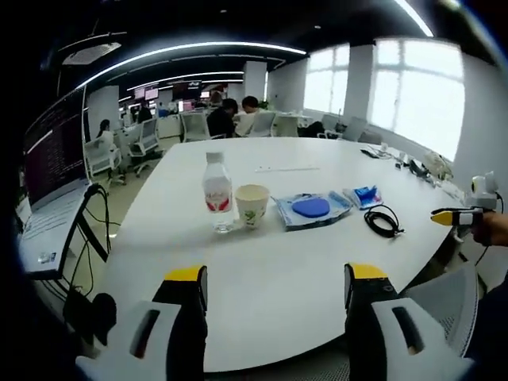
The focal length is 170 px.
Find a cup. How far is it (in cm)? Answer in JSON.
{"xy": [252, 194], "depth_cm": 36.4}
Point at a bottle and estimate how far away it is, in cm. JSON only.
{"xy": [216, 178], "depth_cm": 28.8}
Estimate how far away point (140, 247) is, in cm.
28.0
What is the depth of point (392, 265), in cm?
28.1
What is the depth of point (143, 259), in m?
0.26
